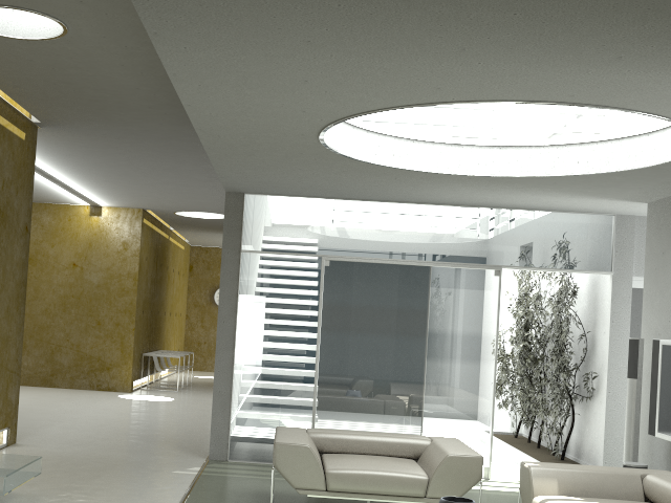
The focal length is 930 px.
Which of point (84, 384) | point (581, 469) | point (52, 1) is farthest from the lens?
point (84, 384)

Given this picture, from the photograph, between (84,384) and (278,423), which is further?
(84,384)

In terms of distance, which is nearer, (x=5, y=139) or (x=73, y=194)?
(x=5, y=139)

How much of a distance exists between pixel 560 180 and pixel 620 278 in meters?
2.21

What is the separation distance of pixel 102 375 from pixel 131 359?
1.95ft

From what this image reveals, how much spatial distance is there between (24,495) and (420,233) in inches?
182

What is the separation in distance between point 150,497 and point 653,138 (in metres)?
4.57

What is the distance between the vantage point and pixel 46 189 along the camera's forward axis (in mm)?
14504

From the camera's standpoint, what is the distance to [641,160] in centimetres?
694

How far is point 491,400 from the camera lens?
366 inches

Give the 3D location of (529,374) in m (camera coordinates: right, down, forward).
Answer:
(2.30, 1.47, 11.20)

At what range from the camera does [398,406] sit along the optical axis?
30.3ft

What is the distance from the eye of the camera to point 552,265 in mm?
9478

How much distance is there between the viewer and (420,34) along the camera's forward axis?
4113 mm

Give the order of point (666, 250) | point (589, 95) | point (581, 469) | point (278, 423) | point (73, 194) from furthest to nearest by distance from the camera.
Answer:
point (73, 194) > point (278, 423) > point (666, 250) > point (581, 469) > point (589, 95)

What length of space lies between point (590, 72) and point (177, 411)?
33.5ft

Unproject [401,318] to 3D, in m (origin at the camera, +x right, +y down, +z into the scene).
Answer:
(0.65, 0.67, 9.32)

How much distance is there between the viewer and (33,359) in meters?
16.1

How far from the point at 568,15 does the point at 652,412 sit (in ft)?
15.4

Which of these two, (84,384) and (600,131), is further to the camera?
(84,384)

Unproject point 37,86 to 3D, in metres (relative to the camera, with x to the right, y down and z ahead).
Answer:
(-2.55, -1.41, 7.84)

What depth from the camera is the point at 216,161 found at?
762 centimetres

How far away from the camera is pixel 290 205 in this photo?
9392mm
